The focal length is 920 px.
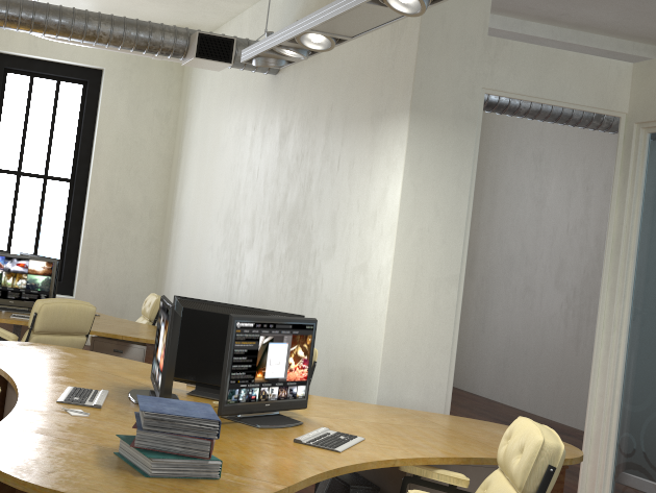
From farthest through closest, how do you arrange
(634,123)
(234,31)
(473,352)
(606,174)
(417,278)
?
(473,352)
(606,174)
(234,31)
(634,123)
(417,278)

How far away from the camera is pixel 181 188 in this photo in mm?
12547

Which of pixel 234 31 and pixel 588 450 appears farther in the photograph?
pixel 234 31

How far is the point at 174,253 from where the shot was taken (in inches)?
491

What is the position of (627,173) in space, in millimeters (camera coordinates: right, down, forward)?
(2186, -561, 7553)

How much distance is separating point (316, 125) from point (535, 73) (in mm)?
2004

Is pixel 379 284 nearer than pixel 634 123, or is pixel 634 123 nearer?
pixel 379 284

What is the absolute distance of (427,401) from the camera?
702 centimetres

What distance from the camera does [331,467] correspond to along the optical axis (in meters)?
4.13

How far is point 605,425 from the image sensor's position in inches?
296

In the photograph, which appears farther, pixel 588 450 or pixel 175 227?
pixel 175 227

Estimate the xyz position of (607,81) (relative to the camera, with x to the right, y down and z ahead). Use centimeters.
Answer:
(206, -126, 754)

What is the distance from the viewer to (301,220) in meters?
8.51

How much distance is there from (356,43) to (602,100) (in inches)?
75.2

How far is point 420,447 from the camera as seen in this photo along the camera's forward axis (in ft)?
16.3

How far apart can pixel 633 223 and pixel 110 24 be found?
16.0ft

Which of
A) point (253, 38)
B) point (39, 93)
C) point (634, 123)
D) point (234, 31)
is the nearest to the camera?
point (634, 123)

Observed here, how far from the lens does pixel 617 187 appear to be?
7.62 metres

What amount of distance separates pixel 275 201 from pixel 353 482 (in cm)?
421

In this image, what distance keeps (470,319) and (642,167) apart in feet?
23.8

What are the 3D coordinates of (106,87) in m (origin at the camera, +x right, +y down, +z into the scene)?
(-3.11, -2.27, 12.78)

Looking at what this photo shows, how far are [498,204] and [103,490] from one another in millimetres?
11667

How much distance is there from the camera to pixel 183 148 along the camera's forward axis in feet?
41.7
